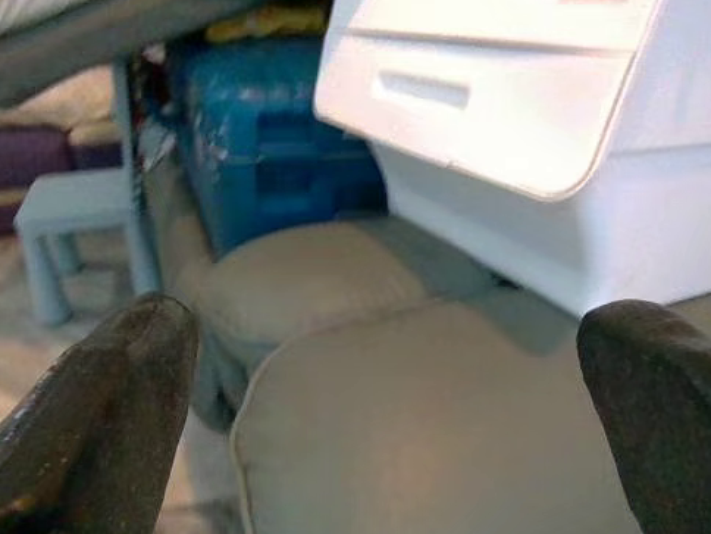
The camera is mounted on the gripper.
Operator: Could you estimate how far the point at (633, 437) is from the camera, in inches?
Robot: Around 3.4 inches.
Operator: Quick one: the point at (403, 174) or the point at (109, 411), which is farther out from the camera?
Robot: The point at (403, 174) is the farther one.
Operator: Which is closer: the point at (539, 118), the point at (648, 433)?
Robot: That would be the point at (648, 433).
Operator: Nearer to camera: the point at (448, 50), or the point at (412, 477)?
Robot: The point at (412, 477) is in front.
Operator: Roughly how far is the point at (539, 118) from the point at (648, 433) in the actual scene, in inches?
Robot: Looks like 12.8 inches.
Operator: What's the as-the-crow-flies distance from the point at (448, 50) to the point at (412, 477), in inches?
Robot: I get 12.2 inches.
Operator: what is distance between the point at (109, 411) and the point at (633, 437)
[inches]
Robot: 2.8 inches or so.
